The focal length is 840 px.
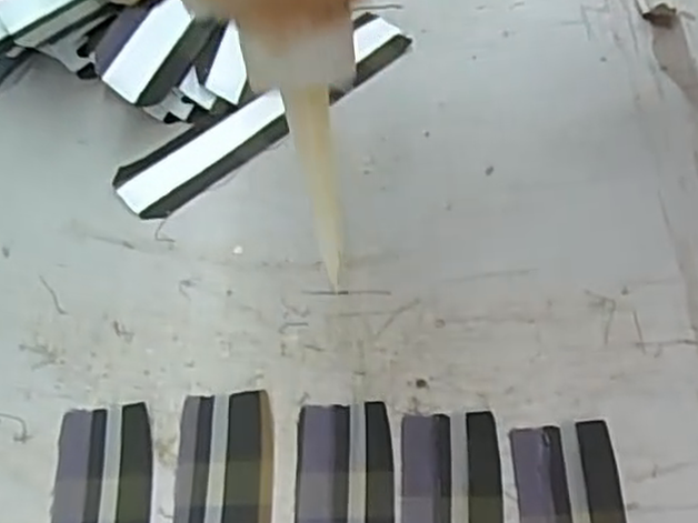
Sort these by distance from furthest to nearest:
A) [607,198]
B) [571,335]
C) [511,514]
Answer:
[607,198], [571,335], [511,514]

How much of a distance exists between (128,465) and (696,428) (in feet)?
0.621

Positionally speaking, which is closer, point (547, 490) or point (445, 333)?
point (547, 490)

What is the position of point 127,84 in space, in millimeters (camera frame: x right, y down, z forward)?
(-87, -70, 337)

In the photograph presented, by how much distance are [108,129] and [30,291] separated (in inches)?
3.15

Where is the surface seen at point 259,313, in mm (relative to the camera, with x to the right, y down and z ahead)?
(-33, 19, 310)

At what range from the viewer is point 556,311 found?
302mm

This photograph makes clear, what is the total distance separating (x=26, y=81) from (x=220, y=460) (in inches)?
7.90

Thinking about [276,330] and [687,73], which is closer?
[276,330]

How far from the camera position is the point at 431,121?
1.153ft

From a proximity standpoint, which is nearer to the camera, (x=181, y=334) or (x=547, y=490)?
(x=547, y=490)

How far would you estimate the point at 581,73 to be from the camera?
361mm

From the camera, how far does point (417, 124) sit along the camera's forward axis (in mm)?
351

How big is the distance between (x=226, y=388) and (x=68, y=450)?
0.056 meters

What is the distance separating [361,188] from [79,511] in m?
0.159

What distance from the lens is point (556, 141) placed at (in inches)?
13.53

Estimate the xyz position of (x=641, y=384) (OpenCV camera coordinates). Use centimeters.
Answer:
(10.0, 4.2, 28.2)

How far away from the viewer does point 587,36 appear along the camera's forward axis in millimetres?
371

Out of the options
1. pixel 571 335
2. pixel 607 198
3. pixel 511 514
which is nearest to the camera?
pixel 511 514

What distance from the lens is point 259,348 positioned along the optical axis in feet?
0.992

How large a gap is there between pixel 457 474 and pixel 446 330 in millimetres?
55

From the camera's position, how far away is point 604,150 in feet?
1.118

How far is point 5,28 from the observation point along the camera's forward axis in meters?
0.344
